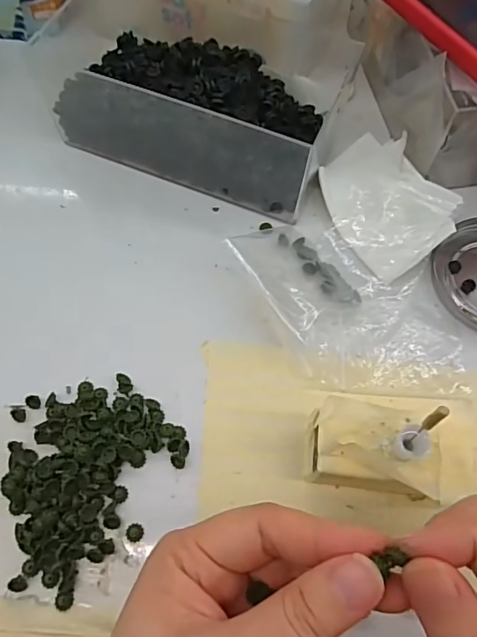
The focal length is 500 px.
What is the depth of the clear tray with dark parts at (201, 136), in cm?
32.4
